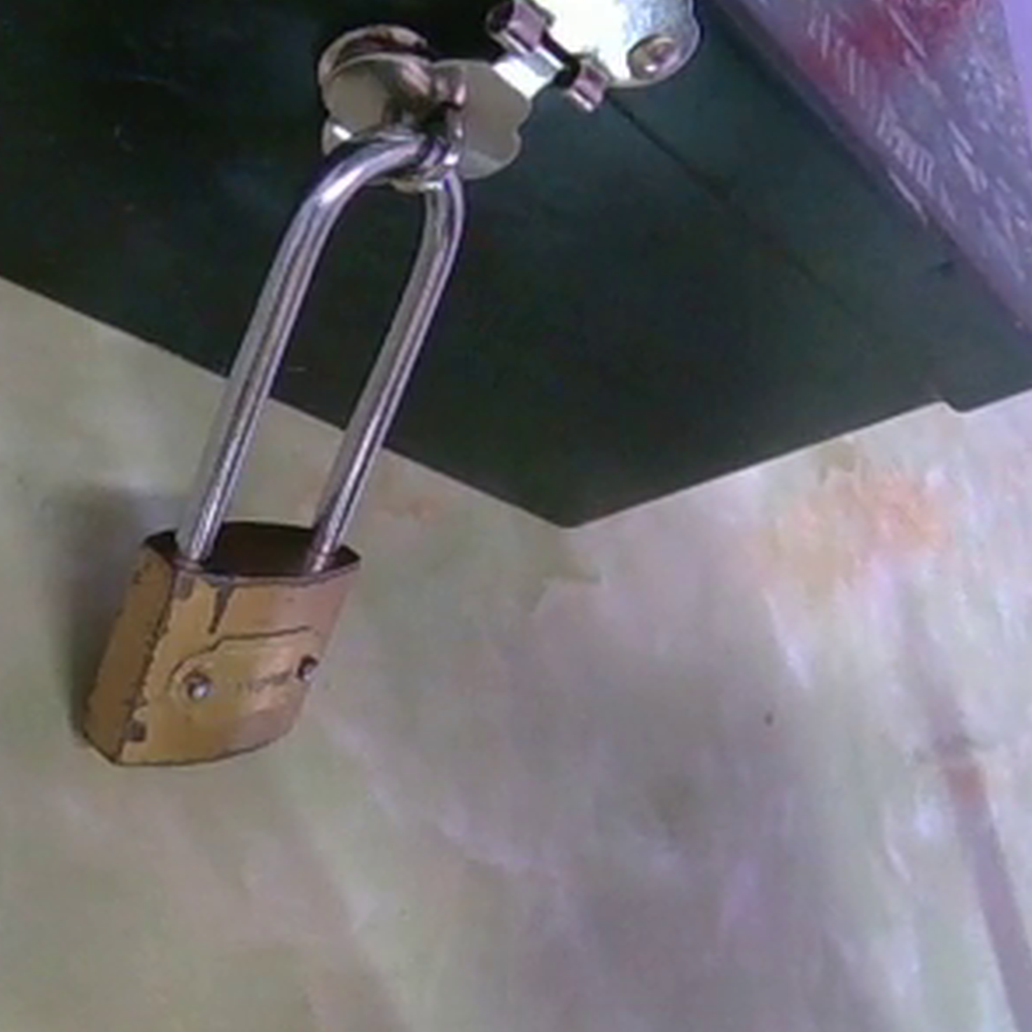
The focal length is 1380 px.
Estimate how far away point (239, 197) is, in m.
0.152
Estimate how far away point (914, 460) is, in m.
0.421
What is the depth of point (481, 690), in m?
0.223
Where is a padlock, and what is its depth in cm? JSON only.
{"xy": [236, 603], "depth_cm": 15.0}
